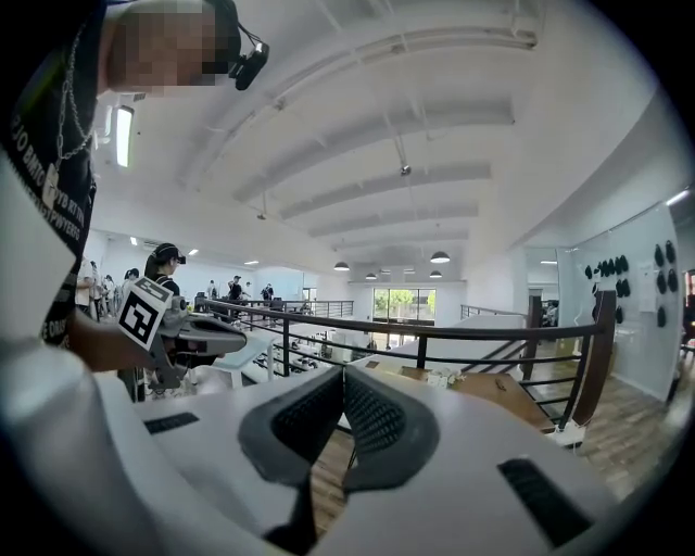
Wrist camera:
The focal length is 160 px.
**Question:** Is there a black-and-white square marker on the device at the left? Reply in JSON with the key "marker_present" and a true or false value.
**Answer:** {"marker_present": true}

**Question:** From this vantage point, how far off is the spot at pixel 335,134 in cm? Round it. Use a full sentence.
**Answer:** Along the camera's viewing axis, the spot at pixel 335,134 is 206 centimeters out.

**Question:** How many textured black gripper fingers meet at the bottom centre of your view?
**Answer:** There are two gripper fingers.

**Question:** At what distance from the camera does the spot at pixel 292,153 appear in cm? Round it. Tell me briefly.
**Answer:** The spot at pixel 292,153 sits 242 centimeters from the camera.

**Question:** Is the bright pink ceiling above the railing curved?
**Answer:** The ceiling is white, not pink.

**Question:** I want to know how far the ceiling lamps located at 439,257 is from the camera. Measure in cm. Round it. Use a full sentence.
**Answer:** The ceiling lamps located at 439,257 are at a depth of 395 centimeters.

